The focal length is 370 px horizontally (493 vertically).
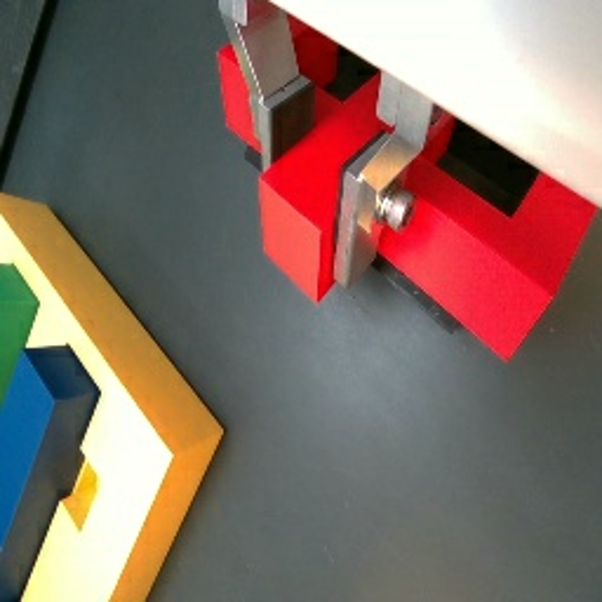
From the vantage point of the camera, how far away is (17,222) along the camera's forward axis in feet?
0.901

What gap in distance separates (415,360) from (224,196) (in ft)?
0.490

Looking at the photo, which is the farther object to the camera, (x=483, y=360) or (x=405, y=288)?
(x=483, y=360)

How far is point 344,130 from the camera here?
0.156m

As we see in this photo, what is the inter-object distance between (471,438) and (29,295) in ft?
0.934

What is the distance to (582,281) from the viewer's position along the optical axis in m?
0.174

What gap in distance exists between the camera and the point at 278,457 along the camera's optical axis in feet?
0.771

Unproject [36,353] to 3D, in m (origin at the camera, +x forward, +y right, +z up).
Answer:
(0.217, -0.153, -0.022)

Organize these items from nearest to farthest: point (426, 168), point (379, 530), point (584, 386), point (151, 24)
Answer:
1. point (426, 168)
2. point (584, 386)
3. point (379, 530)
4. point (151, 24)

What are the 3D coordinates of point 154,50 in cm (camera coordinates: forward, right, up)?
(28.5, -10.9, 14.8)

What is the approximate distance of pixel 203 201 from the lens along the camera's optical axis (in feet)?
0.862

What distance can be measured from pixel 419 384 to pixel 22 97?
405mm

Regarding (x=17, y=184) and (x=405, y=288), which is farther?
(x=17, y=184)

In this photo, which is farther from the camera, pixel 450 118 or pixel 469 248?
pixel 450 118

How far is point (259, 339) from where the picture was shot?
0.242 metres

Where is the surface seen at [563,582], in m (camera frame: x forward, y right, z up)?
(0.175, 0.129, -0.100)

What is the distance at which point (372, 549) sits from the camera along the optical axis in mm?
211

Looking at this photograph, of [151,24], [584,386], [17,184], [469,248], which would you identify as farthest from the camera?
[17,184]

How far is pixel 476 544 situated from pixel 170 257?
0.237 metres

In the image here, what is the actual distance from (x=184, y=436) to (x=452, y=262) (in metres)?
0.165

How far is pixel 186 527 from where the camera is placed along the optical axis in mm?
263

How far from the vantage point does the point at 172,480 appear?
0.706ft

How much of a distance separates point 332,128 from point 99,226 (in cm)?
23.1
